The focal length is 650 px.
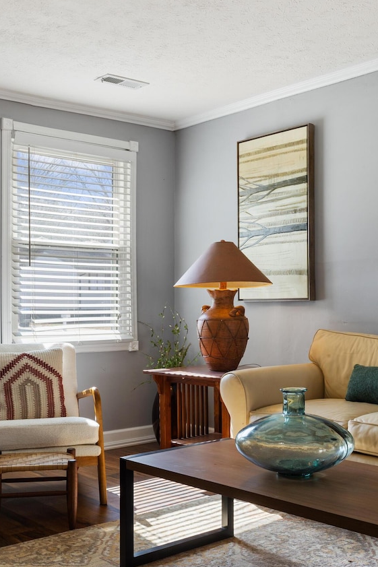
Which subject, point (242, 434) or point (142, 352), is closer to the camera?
point (242, 434)

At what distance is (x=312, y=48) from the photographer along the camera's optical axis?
3.84 meters

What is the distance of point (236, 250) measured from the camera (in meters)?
4.16

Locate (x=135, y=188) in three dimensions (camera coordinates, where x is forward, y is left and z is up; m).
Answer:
(5.22, 0.43, 0.76)

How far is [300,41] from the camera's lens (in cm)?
372

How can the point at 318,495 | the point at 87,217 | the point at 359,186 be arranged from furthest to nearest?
the point at 87,217
the point at 359,186
the point at 318,495

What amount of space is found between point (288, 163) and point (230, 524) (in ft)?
8.34

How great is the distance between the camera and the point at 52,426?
3.35 metres

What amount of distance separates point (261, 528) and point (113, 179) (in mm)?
3017

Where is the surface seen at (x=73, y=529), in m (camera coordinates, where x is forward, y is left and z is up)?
(3.06, 0.55, -1.17)

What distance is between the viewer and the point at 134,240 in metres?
5.21

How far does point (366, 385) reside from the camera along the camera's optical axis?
3505 mm

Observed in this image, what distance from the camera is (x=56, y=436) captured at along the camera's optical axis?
334 cm

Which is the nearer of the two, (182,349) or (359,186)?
(359,186)

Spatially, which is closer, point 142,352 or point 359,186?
point 359,186

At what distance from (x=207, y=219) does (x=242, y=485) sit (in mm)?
3279

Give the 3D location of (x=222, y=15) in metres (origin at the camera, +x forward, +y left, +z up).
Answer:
(3.36, -0.17, 1.37)

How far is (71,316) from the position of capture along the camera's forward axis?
15.9 feet

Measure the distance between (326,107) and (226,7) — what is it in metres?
1.32

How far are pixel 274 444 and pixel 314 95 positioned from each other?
2957mm

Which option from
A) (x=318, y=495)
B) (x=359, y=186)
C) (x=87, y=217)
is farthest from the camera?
(x=87, y=217)

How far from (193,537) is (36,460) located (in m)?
0.86

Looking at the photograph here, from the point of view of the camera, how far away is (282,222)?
453cm
